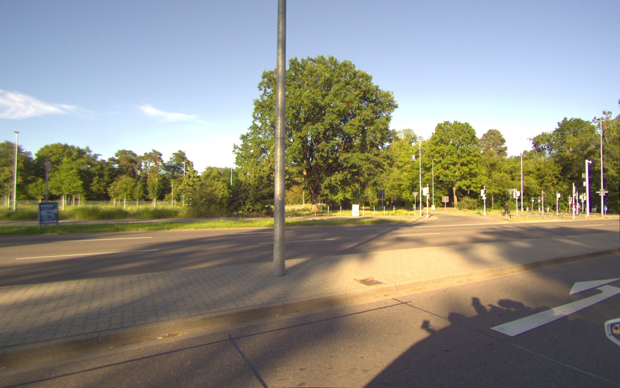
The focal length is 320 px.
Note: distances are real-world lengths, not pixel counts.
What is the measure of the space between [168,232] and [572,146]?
9328 centimetres

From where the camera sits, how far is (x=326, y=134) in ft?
132

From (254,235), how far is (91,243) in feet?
16.2

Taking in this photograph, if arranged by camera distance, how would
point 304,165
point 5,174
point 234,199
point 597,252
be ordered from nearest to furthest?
1. point 597,252
2. point 234,199
3. point 304,165
4. point 5,174

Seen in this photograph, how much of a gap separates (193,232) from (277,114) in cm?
888

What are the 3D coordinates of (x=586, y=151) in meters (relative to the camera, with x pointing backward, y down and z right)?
(-65.06, -8.89, 56.09)

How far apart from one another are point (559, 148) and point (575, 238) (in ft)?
284

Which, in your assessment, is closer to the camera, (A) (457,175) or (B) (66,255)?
(B) (66,255)

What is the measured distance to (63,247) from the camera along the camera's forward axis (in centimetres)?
865

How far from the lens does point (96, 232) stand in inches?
495

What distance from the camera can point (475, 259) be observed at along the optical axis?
706cm

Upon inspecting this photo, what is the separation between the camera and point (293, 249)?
28.5 ft

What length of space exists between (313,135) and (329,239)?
2955cm

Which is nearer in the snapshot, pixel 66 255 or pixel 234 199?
pixel 66 255

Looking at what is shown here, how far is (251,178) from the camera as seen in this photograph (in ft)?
90.1

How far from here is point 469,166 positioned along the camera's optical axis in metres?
75.5

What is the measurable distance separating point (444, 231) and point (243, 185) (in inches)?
674

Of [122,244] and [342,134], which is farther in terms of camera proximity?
[342,134]

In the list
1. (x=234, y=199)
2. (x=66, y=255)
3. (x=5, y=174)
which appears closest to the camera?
(x=66, y=255)

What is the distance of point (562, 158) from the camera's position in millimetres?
74497

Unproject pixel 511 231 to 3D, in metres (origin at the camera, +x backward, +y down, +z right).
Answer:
(-14.92, 1.57, 9.36)

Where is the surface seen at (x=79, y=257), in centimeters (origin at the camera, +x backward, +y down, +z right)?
(-732, 135, -537)

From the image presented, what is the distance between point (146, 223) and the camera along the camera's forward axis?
15832 millimetres
